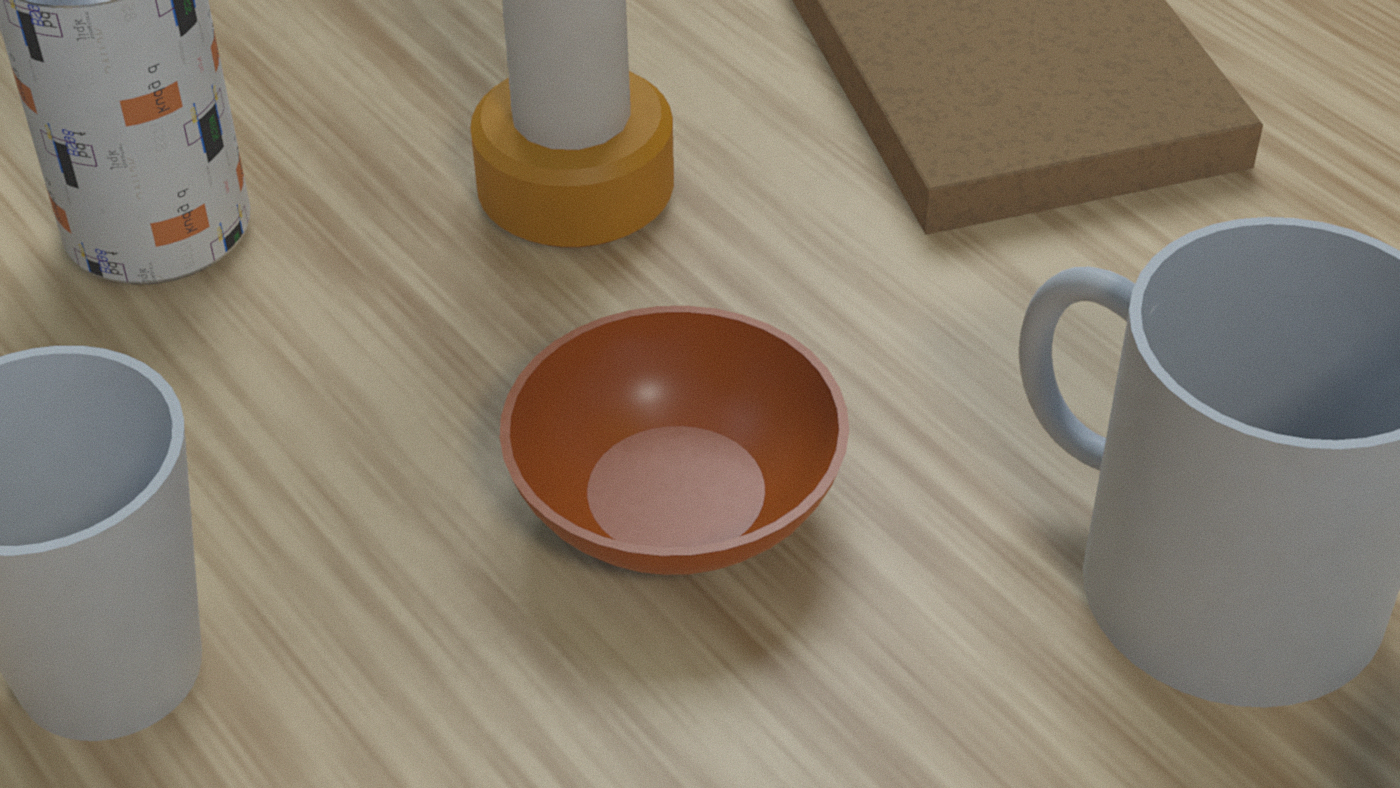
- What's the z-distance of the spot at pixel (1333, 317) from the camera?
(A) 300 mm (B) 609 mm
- B
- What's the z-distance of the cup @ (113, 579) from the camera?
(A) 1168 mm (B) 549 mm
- B
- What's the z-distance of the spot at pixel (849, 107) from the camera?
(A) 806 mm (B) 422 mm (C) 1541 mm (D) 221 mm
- A
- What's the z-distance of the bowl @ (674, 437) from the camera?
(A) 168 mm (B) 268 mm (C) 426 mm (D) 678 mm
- D
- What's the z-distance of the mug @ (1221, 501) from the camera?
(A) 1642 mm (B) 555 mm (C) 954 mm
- B
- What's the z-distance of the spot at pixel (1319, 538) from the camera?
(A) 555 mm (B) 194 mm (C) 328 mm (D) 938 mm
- A
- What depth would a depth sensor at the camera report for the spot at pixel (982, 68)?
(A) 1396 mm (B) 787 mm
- B
